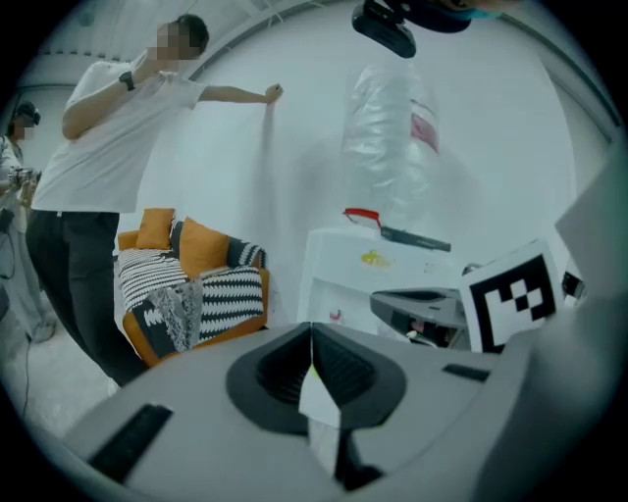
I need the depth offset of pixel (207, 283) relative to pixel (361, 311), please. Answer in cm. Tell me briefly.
Pixel (207, 283) is 17.3 centimetres farther back.
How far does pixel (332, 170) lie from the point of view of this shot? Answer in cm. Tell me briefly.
That's 56.7 centimetres.
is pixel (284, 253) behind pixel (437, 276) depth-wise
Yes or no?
Yes
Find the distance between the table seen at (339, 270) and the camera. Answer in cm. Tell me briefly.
Roughly 29.0 centimetres from the viewpoint.
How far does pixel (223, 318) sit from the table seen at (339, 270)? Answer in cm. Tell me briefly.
Roughly 51.0 centimetres in a straight line.
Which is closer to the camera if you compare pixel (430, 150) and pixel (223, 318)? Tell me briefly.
Pixel (430, 150), it seems.
